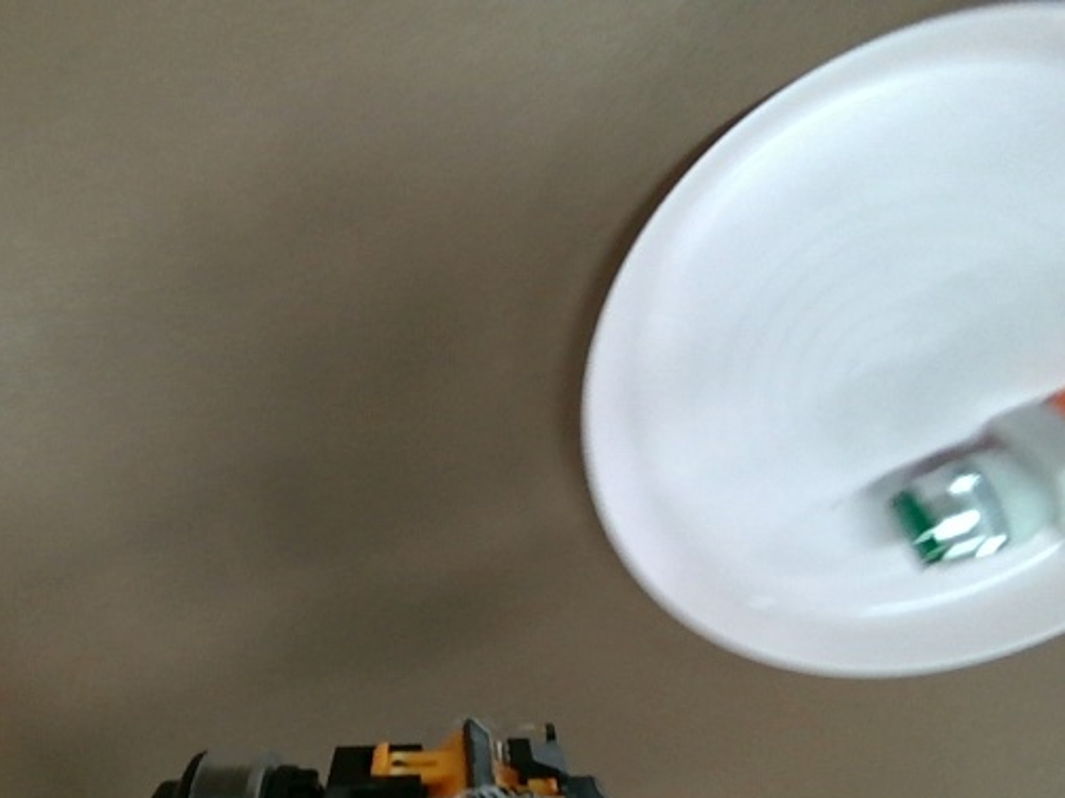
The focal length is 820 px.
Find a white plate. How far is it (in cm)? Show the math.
Location: (873, 274)
Opposite edges: (843, 56), (843, 674)
Size in the image = 674 - 56 = 618 px
True size: about 18.0 cm
Distance = focal length * true size / size in the image = 820 * 18.0 / 618 = 23.9 cm
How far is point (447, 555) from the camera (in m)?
0.28
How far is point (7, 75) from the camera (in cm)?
22.2
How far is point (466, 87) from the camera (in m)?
0.21
